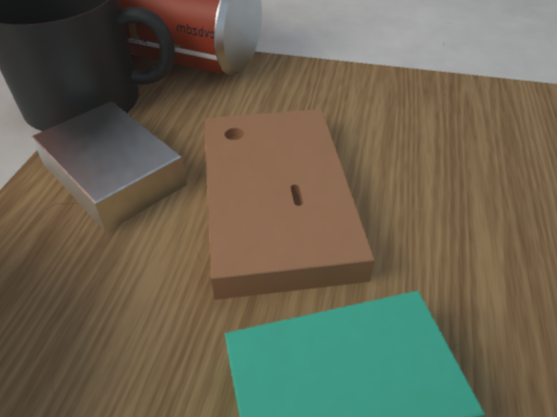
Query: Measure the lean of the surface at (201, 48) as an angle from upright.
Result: Approx. 4 deg
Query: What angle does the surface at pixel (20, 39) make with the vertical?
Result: Approx. 0 deg
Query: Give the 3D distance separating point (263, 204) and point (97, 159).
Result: Approx. 10 cm
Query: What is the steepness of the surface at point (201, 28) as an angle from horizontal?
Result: Approx. 72 deg
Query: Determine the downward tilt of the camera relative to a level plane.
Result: Approx. 46 deg
